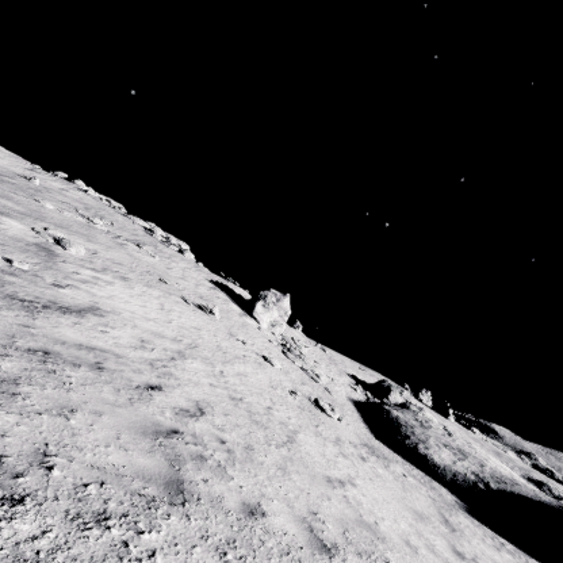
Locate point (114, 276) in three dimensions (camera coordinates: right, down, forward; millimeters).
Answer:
(-7124, -88, 19230)

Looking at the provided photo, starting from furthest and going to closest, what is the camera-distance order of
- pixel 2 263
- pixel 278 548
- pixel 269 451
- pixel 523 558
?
pixel 523 558
pixel 2 263
pixel 269 451
pixel 278 548

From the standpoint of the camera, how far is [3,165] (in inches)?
1311

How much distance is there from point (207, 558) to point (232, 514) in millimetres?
1156

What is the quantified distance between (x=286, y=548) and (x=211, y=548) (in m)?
1.21

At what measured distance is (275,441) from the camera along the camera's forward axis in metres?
9.80

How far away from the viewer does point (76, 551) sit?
126 inches

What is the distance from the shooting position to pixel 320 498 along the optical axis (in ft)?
24.4

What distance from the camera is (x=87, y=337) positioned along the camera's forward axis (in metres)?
10.4

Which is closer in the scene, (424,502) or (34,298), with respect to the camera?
(34,298)

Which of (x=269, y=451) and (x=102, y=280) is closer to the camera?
(x=269, y=451)

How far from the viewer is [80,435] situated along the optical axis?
5101 mm

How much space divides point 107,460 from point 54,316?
6.90 meters

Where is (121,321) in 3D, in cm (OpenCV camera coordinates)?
(-494, 132, 1376)

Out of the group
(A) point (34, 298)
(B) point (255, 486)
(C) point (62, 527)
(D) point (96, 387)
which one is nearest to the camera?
(C) point (62, 527)

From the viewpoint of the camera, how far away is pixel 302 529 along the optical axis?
5.71 metres

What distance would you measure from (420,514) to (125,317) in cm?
1086

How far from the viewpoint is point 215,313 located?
23.9m

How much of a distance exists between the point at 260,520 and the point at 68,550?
2739 mm

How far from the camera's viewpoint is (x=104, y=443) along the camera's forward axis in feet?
17.1

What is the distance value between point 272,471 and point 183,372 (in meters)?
5.10

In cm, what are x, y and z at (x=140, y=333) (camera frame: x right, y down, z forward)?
(-430, 168, 1354)

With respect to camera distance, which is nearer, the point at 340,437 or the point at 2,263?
the point at 2,263
